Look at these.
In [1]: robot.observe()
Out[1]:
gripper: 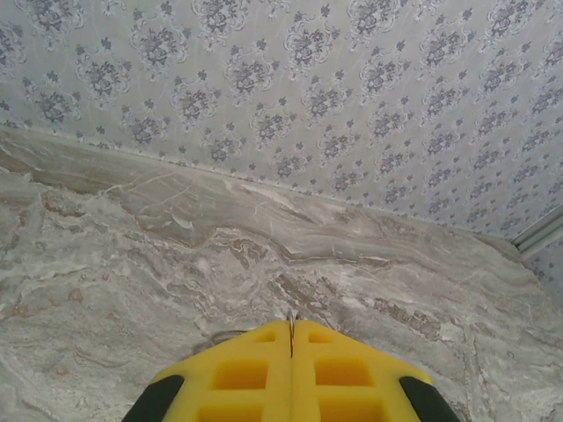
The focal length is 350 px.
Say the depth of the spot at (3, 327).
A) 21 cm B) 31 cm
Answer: B) 31 cm
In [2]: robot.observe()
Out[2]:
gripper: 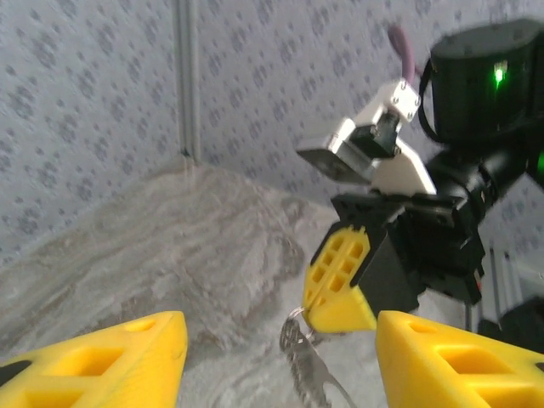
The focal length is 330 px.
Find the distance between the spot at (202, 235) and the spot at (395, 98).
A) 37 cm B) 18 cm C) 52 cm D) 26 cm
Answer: C) 52 cm
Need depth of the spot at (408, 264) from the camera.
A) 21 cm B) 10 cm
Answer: A) 21 cm
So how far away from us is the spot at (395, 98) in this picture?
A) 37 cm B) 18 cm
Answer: B) 18 cm
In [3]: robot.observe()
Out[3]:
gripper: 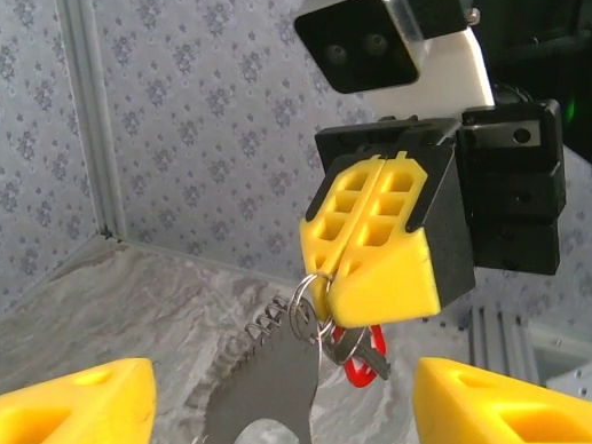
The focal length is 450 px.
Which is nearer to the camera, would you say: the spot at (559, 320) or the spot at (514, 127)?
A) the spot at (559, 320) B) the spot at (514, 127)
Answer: B) the spot at (514, 127)
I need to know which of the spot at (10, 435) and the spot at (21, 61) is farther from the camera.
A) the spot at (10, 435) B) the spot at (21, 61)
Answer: B) the spot at (21, 61)
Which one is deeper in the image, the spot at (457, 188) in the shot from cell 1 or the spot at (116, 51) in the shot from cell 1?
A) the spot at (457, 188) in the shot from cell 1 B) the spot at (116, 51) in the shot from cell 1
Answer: A) the spot at (457, 188) in the shot from cell 1
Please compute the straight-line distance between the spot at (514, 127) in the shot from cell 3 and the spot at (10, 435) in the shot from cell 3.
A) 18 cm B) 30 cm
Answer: A) 18 cm
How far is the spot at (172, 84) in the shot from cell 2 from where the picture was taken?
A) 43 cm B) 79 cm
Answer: B) 79 cm
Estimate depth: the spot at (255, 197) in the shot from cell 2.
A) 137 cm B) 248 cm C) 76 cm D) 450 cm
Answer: C) 76 cm
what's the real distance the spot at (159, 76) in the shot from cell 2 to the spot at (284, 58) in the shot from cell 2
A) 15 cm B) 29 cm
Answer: B) 29 cm
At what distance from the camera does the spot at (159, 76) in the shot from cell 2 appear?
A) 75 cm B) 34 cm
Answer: A) 75 cm
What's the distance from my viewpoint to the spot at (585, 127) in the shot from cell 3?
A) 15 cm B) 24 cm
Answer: B) 24 cm
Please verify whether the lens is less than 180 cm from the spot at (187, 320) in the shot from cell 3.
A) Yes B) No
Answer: A) Yes
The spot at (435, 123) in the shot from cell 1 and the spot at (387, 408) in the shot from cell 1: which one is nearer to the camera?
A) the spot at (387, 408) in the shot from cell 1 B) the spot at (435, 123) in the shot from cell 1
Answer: A) the spot at (387, 408) in the shot from cell 1
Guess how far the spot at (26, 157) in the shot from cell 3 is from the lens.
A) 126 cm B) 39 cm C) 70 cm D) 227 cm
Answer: C) 70 cm
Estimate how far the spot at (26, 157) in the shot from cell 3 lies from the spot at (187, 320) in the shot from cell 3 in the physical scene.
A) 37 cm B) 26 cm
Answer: A) 37 cm
